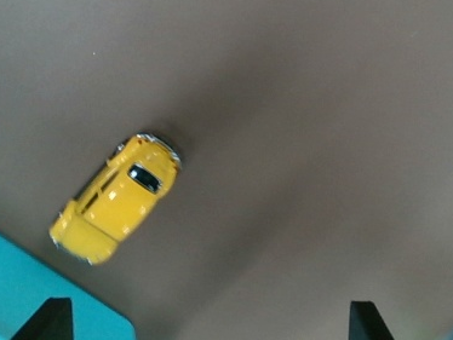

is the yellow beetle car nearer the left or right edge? Left
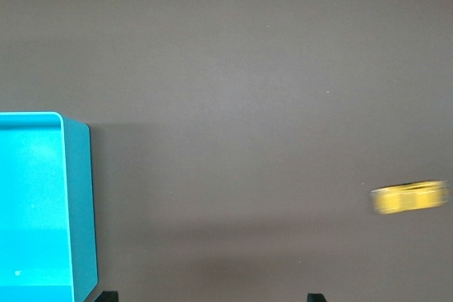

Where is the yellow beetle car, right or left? Right
